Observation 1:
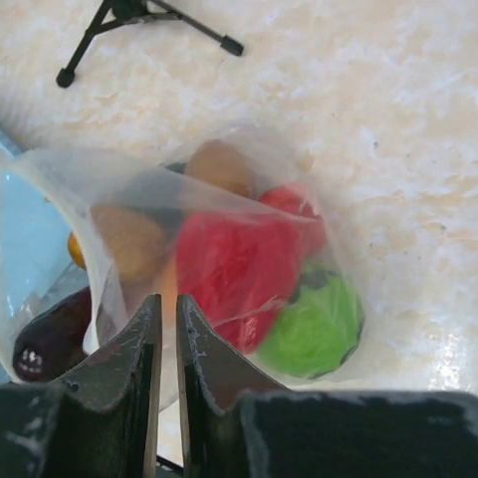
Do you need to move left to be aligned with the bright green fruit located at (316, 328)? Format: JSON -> {"value": false}
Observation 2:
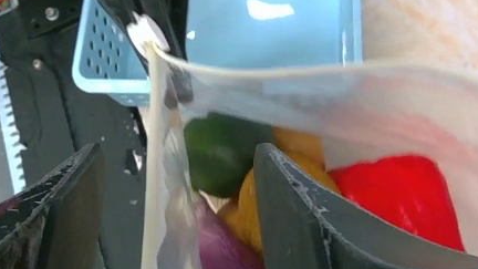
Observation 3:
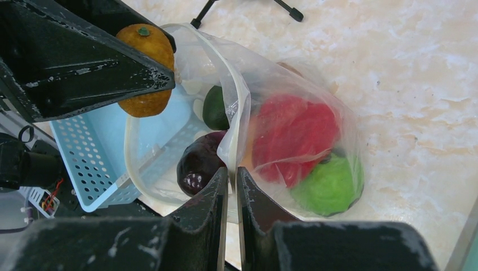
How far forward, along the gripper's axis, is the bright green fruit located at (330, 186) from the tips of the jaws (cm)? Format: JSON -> {"value_cm": 3.3}
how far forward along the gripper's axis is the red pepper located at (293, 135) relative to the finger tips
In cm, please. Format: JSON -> {"value_cm": 5.8}
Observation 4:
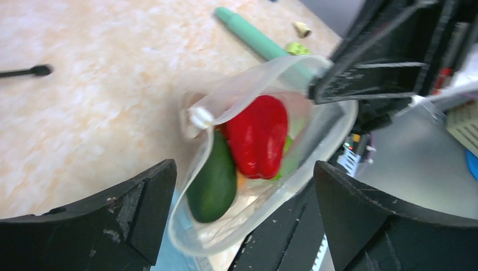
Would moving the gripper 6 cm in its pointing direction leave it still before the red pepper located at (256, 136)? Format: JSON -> {"value": true}
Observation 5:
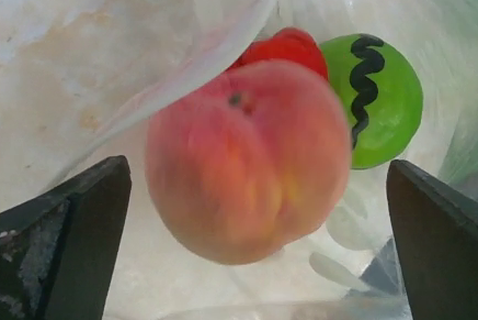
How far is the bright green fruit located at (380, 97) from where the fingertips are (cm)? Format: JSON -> {"value_cm": 13.0}
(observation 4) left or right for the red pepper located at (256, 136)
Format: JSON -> {"value": "right"}
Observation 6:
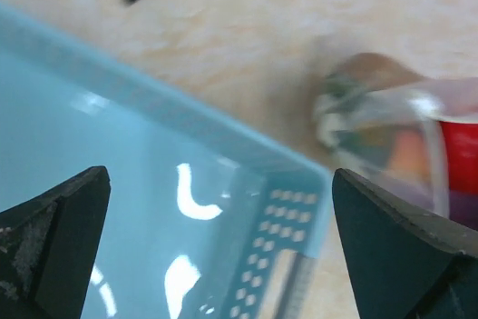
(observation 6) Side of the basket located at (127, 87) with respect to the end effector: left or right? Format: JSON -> {"value": "left"}
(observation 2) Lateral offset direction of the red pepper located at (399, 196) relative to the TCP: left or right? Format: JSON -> {"value": "right"}
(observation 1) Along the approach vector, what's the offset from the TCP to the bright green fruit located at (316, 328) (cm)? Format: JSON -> {"value_cm": 5.4}
